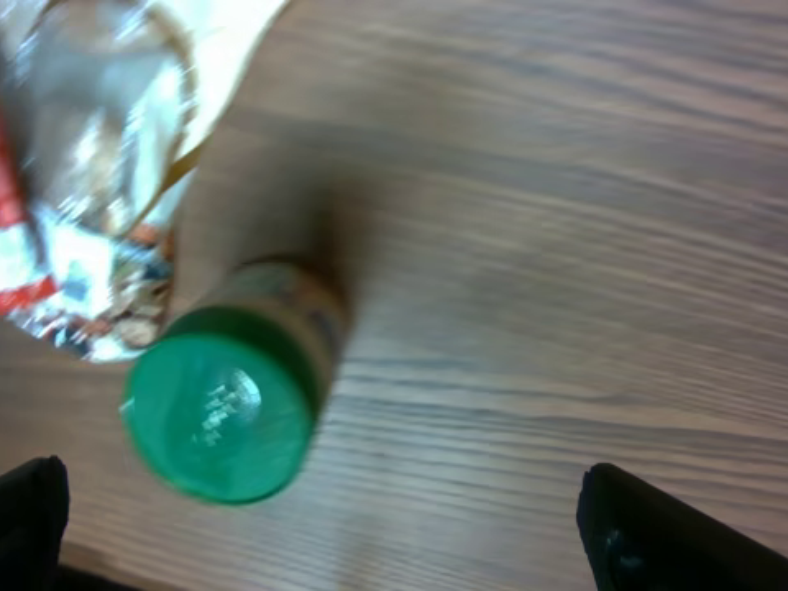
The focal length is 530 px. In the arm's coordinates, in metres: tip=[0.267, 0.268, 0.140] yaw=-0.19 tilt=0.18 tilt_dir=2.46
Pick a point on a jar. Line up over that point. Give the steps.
Jar: pixel (230, 378)
Where the gripper would land: (384, 260)
Offset right in the image ~ -0.042 m
Offset up in the image ~ -0.016 m
Image right, in the arm's axes = (cos(yaw), sin(yaw)) = (cos(-0.19), sin(-0.19)) = (0.982, -0.189)
Image up, in the arm's axes = (-sin(yaw), cos(yaw)) = (0.189, 0.982)
Move = offset right * image right + offset up * image up = -0.042 * (0.982, -0.189) + (-0.016) * (0.189, 0.982) = (-0.044, -0.008) m
Goal = tip + move = (0.267, 0.268) + (-0.044, -0.008) = (0.223, 0.260) m
Length of the move = sqrt((-0.044)**2 + (-0.008)**2) = 0.045 m
Lined up before moving (within 0.02 m)? 0.045 >= 0.02, so no
